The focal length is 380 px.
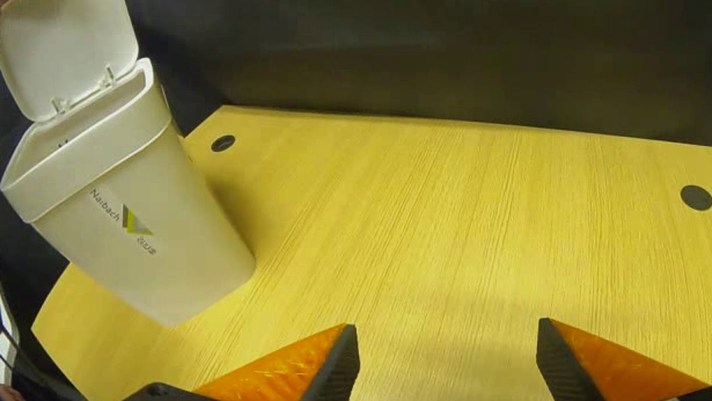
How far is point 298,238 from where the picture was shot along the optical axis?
497 mm

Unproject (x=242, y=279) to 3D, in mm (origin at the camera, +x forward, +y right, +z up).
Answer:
(454, -149, -115)

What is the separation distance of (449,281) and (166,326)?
15.14 inches

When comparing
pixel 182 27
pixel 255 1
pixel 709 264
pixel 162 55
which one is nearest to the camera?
pixel 709 264

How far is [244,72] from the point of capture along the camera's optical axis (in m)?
0.652

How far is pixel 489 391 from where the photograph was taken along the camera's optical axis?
0.945ft

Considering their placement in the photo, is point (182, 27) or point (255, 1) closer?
point (255, 1)

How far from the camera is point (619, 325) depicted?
0.944 feet

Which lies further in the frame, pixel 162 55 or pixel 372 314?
pixel 162 55

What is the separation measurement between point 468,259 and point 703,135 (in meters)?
0.449

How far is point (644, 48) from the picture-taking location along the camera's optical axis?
325 millimetres

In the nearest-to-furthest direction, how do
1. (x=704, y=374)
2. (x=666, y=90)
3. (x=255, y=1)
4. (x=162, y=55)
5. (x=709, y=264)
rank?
(x=704, y=374) < (x=709, y=264) < (x=666, y=90) < (x=255, y=1) < (x=162, y=55)

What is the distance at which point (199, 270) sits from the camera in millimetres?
404

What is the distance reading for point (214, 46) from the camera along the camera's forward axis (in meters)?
0.627

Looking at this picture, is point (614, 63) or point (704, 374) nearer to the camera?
point (704, 374)

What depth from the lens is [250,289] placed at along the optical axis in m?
0.452

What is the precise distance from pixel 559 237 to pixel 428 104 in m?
0.318

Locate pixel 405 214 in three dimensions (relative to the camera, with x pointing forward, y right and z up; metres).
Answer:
(0.472, 0.063, -0.021)

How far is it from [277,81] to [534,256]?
53.9cm

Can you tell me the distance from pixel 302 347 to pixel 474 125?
527 millimetres

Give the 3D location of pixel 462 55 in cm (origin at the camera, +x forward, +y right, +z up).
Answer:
(46.2, 14.1, 22.9)

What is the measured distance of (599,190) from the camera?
1.377 ft

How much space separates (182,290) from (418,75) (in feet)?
1.542
